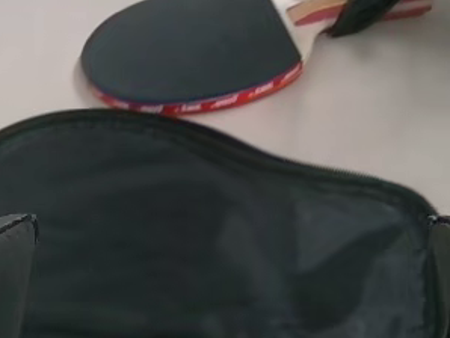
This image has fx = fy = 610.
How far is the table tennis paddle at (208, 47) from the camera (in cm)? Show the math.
Physical size ≈ 16.6 cm
Edge pixels: (82, 65), (322, 31)
Apparent size = √((322 - 82)² + (65 - 31)²) = 242 px
Depth = focal length × physical size / apparent size = 610 × 16.6 / 242 = 41.8 cm
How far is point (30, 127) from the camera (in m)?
0.371
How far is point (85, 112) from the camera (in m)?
0.376
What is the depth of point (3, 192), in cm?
33.4
